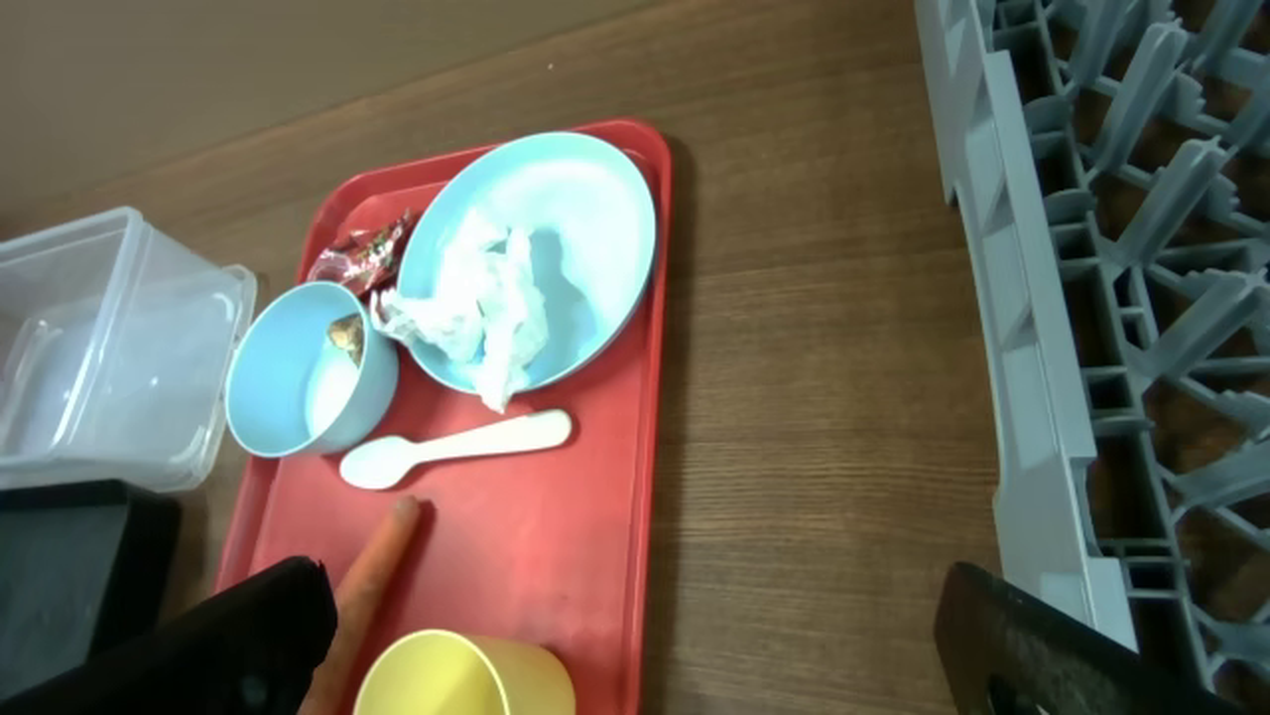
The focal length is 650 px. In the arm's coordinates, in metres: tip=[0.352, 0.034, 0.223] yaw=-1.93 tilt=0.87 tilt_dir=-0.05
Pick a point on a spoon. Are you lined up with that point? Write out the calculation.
Spoon: at (385, 457)
Where the gripper would land if lowered straight down: (801, 610)
Gap right in the picture ≈ -0.243 m
Gap up in the picture ≈ 0.088 m
Picture right, in the arm's axes = (cos(yaw), sin(yaw)) = (cos(-1.93), sin(-1.93)) = (-0.352, -0.936)
Picture up, in the arm's axes = (-sin(yaw), cos(yaw)) = (0.936, -0.352)
Move = gap right × picture right + gap up × picture up = -0.243 × (-0.352, -0.936) + 0.088 × (0.936, -0.352) = (0.168, 0.196) m
Goal = tip + move = (0.352, 0.034) + (0.168, 0.196) = (0.520, 0.230) m
Distance to move = √(0.168² + 0.196²) = 0.258 m
Lined up (within 0.02 m)? 0.258 ≥ 0.02, so no
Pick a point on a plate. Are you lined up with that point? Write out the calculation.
Plate: at (558, 181)
Where the gripper would land if lowered straight down: (801, 610)
Gap right in the picture ≈ -0.134 m
Gap up in the picture ≈ 0.270 m
Picture right, in the arm's axes = (cos(yaw), sin(yaw)) = (cos(-1.93), sin(-1.93)) = (-0.352, -0.936)
Picture up, in the arm's axes = (-sin(yaw), cos(yaw)) = (0.936, -0.352)
Move = gap right × picture right + gap up × picture up = -0.134 × (-0.352, -0.936) + 0.270 × (0.936, -0.352) = (0.300, 0.030) m
Goal = tip + move = (0.352, 0.034) + (0.300, 0.030) = (0.652, 0.064) m
Distance to move = √(0.300² + 0.030²) = 0.301 m
Lined up (within 0.02 m)? 0.301 ≥ 0.02, so no
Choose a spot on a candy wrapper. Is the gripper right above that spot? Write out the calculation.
Candy wrapper: at (360, 265)
Where the gripper would land if lowered straight down: (801, 610)
Gap right in the picture ≈ -0.293 m
Gap up in the picture ≈ 0.235 m
Picture right, in the arm's axes = (cos(yaw), sin(yaw)) = (cos(-1.93), sin(-1.93)) = (-0.352, -0.936)
Picture up, in the arm's axes = (-sin(yaw), cos(yaw)) = (0.936, -0.352)
Move = gap right × picture right + gap up × picture up = -0.293 × (-0.352, -0.936) + 0.235 × (0.936, -0.352) = (0.323, 0.192) m
Goal = tip + move = (0.352, 0.034) + (0.323, 0.192) = (0.675, 0.226) m
Distance to move = √(0.323² + 0.192²) = 0.376 m
Lined up (within 0.02 m)? 0.376 ≥ 0.02, so no
